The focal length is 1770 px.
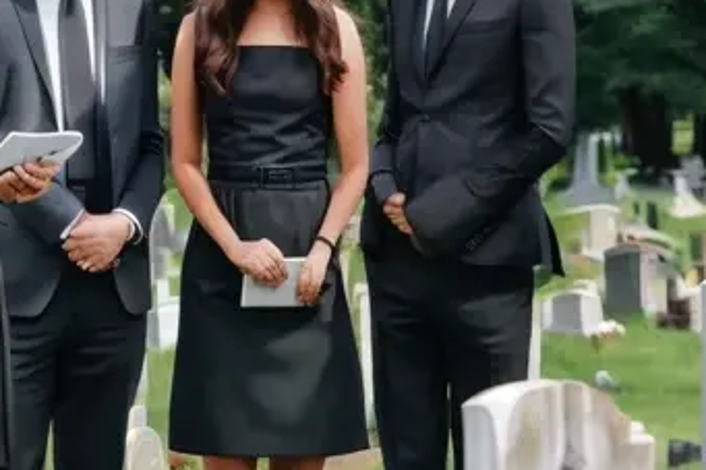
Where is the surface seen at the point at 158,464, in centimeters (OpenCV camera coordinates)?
(-83, 98, 758)

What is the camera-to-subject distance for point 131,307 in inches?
174

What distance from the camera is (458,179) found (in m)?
4.66

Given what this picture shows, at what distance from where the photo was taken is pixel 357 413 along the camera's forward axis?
4.54m

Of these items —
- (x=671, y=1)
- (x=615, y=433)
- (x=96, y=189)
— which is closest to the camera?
(x=615, y=433)

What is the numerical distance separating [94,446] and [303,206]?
0.82 m

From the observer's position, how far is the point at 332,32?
4426 millimetres

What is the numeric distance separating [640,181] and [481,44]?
94.4ft

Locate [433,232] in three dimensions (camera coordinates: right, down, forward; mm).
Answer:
(209, -6, 4623)

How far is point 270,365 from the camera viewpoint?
4.45 m

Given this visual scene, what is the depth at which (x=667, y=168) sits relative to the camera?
3487cm

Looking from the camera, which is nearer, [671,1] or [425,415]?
[425,415]

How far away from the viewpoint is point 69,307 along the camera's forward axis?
4.38m

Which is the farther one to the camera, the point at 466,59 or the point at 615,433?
the point at 466,59

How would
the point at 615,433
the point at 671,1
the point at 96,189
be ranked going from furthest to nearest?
the point at 671,1 > the point at 96,189 > the point at 615,433

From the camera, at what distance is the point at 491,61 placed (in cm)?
469

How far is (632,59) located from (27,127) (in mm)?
23722

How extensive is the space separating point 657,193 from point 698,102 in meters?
1.71

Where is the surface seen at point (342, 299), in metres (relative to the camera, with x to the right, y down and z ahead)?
(-0.03, 0.16, 4.57)

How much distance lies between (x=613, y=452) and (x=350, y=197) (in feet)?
3.50

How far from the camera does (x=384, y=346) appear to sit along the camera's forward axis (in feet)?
15.6

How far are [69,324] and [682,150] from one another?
38.0m

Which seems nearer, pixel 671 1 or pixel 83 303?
pixel 83 303
